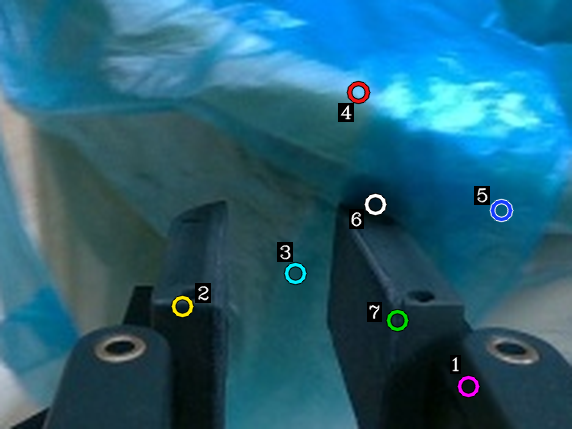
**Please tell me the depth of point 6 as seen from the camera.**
101 mm

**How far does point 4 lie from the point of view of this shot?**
94 mm

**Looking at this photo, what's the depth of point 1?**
69 mm

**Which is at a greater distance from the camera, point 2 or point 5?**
point 5

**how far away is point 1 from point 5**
38 mm

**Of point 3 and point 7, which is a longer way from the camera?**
point 3

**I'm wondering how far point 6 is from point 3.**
23 mm

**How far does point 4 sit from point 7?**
37 mm

